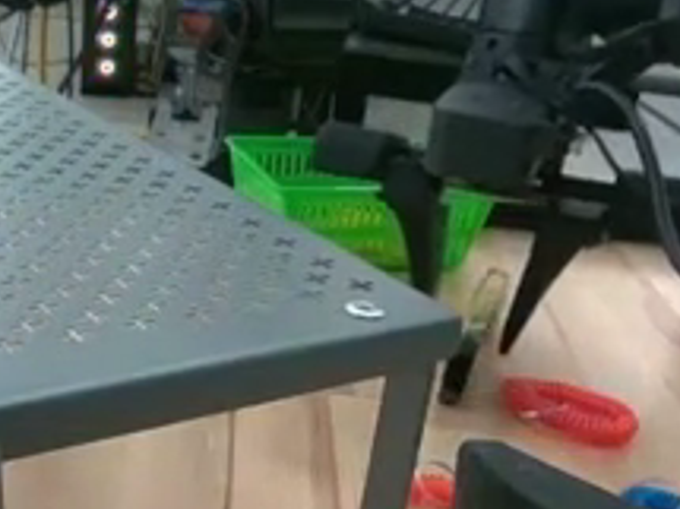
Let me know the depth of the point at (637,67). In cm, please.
49 cm
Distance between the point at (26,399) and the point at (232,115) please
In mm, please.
568 mm
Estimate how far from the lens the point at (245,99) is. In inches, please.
29 in
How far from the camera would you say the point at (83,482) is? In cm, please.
39 cm
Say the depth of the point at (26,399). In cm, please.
18 cm
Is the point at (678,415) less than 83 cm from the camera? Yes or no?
Yes
